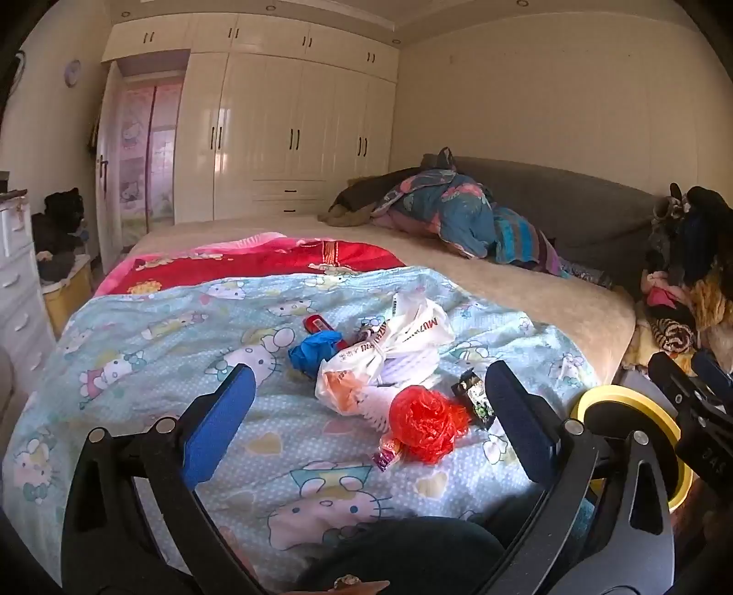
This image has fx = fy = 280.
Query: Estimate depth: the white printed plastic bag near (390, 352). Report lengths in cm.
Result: 30.9 centimetres
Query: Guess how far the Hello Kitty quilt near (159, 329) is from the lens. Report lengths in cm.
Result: 38.1 centimetres
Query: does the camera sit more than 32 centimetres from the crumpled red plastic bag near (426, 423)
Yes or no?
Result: no
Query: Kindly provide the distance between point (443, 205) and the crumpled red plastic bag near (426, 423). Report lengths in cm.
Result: 116.4 centimetres
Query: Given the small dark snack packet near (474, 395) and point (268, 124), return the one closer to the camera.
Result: the small dark snack packet near (474, 395)
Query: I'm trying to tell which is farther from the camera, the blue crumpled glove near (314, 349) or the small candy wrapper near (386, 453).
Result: the blue crumpled glove
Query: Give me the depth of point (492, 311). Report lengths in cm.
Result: 59.6 centimetres
